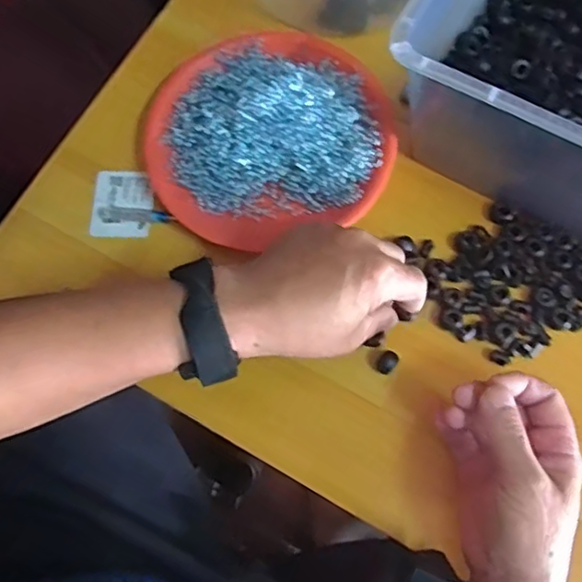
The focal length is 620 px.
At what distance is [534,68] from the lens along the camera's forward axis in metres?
0.456

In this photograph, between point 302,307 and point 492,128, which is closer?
point 302,307

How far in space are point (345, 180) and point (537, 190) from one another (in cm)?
14.7

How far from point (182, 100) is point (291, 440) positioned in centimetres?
28.6

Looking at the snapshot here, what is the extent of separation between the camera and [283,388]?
461 mm

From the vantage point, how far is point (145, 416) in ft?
1.802

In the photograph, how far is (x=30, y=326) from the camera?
13.02 inches

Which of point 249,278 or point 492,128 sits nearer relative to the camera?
point 249,278

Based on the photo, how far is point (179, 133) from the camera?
49.4 centimetres

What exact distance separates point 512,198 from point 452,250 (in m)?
0.062

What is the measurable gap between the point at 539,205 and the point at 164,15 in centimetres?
36.9

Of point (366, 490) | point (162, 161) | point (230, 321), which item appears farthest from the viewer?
point (162, 161)

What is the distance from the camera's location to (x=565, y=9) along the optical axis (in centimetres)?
50.7

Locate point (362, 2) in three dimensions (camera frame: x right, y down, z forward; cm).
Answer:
(6.4, -25.7, 54.8)

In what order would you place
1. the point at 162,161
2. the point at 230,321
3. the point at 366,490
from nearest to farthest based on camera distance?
the point at 230,321, the point at 366,490, the point at 162,161

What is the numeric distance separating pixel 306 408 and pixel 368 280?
5.41 inches

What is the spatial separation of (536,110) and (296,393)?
250 mm

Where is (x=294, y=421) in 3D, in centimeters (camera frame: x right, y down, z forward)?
(0.2, 9.7, 45.9)

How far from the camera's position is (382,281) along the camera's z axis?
369 mm

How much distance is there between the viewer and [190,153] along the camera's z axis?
492 mm

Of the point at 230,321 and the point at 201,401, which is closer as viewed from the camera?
the point at 230,321

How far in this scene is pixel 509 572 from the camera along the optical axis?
35.5cm

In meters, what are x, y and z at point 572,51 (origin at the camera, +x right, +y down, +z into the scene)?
(0.219, -0.186, 0.478)
